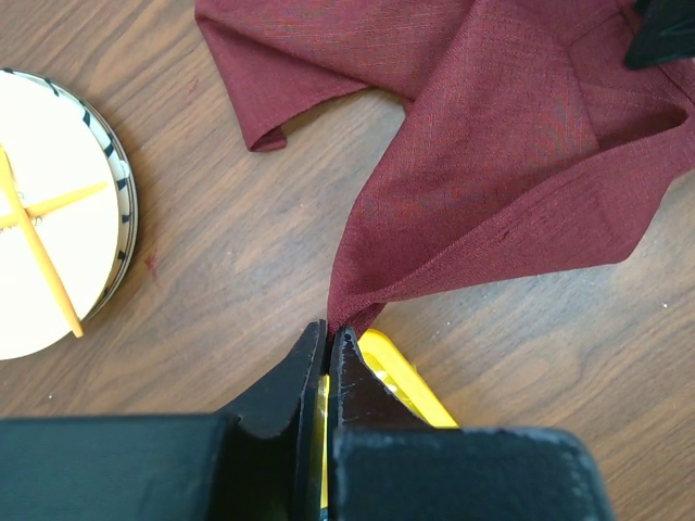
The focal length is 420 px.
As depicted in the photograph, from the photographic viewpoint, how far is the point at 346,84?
0.956 ft

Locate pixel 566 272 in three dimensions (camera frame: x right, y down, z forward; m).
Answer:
(0.148, 0.006, 0.295)

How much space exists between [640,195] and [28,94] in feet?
1.374

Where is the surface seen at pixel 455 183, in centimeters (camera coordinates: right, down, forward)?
(6.4, -5.1, 26.9)

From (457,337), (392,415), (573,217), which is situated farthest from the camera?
(457,337)

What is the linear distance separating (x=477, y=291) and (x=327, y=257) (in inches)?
4.31

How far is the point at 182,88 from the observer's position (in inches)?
12.20

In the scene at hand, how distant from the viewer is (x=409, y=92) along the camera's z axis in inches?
11.28

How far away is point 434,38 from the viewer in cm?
27.7

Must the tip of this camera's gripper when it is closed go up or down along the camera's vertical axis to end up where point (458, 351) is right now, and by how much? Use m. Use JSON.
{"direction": "down", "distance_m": 0.038}

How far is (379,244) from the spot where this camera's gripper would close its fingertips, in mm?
122

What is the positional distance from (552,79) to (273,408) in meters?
0.273

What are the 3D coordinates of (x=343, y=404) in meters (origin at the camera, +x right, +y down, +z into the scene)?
(-0.002, 0.027, 0.080)

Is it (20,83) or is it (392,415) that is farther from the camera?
(20,83)

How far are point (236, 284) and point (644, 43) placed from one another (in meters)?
0.307

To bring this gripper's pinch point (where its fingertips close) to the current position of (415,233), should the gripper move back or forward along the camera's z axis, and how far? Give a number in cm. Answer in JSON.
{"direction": "forward", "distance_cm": 11.8}

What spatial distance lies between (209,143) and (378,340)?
0.191 metres

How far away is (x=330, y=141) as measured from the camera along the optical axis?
0.303m

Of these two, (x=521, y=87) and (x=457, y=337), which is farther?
(x=457, y=337)

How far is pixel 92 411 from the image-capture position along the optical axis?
32.9cm

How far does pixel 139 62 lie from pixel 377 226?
0.221 m

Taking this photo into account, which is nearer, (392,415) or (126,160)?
(392,415)

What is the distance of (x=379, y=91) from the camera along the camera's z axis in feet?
0.979

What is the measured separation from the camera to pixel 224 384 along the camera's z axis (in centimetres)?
31.9

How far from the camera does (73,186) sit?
0.993 feet

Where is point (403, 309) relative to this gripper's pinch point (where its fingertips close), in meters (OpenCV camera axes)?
(0.043, 0.009, 0.157)

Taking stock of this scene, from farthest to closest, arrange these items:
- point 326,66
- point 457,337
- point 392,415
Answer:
point 457,337, point 326,66, point 392,415
